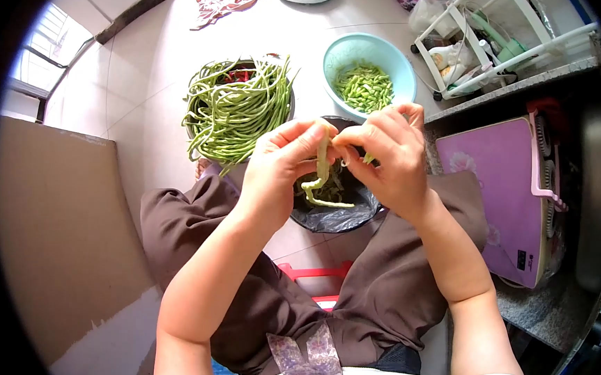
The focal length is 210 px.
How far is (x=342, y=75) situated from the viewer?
0.72 m

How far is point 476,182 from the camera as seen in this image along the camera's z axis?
311 mm

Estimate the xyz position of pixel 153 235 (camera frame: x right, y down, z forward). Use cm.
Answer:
(-20.3, 6.4, 23.8)

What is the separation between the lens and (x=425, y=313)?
286 millimetres

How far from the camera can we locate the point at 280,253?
72.1 cm

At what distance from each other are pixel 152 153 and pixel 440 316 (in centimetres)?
102.4

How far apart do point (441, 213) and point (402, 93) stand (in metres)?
0.63

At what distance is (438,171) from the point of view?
2.013 ft

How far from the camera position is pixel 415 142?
0.17 metres

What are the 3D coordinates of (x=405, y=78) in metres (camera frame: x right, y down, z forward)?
(0.376, -0.405, 0.641)

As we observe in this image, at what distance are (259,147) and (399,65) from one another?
2.370ft

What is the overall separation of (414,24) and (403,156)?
3.230 ft

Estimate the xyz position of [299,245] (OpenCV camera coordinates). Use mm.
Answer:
(-6, 206, 740)

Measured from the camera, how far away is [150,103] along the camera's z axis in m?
0.69

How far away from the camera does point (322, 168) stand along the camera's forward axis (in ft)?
0.78

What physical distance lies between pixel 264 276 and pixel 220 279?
0.976 feet

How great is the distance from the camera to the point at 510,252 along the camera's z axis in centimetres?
36.2

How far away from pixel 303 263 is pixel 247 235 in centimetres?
58.5
